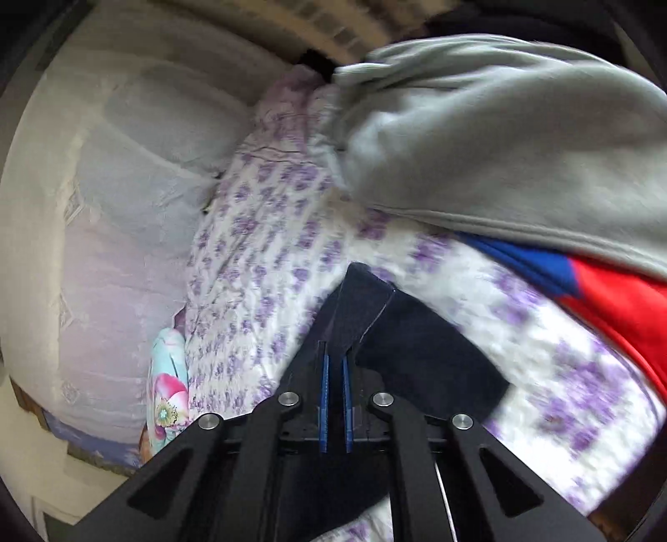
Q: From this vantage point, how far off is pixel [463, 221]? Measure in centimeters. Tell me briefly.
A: Close to 18.4cm.
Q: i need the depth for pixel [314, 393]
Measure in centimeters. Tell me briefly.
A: Depth: 8.1cm.
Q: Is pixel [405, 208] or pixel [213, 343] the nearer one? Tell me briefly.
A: Pixel [405, 208] is nearer the lens.
